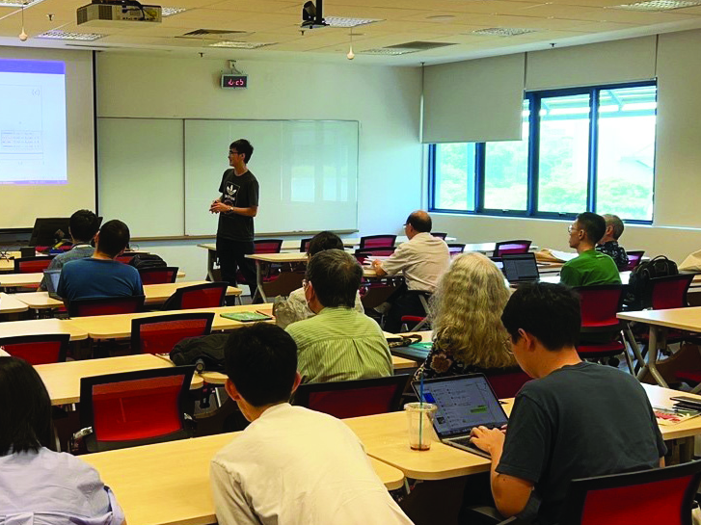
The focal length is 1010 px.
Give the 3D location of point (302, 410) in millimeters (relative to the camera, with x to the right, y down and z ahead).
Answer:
(-118, 364, 2465)

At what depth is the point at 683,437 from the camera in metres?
3.65

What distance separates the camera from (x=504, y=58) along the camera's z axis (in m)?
13.4

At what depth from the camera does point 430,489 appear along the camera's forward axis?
350 cm

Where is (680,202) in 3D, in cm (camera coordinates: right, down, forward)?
(360, -65, 1134)

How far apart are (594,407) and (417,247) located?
17.3 ft

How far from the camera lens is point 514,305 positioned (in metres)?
3.03

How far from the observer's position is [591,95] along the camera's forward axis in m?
12.5

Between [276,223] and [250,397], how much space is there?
37.4 feet

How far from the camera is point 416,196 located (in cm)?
1510

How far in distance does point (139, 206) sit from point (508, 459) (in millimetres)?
10583

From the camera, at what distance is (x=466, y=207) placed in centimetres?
1463

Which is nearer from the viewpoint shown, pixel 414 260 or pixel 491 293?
pixel 491 293

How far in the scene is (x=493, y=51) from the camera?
13.1 meters

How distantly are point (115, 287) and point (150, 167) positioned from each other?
22.7 feet

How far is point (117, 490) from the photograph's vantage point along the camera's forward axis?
9.09 feet

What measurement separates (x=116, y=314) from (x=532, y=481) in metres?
3.76

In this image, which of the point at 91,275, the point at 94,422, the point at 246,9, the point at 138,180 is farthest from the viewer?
the point at 138,180

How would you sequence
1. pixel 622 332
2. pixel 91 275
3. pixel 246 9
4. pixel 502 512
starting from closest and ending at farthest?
pixel 502 512, pixel 91 275, pixel 622 332, pixel 246 9

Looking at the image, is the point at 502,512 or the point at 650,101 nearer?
the point at 502,512

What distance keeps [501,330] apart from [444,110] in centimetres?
1064

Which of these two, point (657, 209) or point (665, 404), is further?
point (657, 209)

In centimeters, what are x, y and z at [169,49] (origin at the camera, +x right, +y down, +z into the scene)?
(-221, -260, 1221)
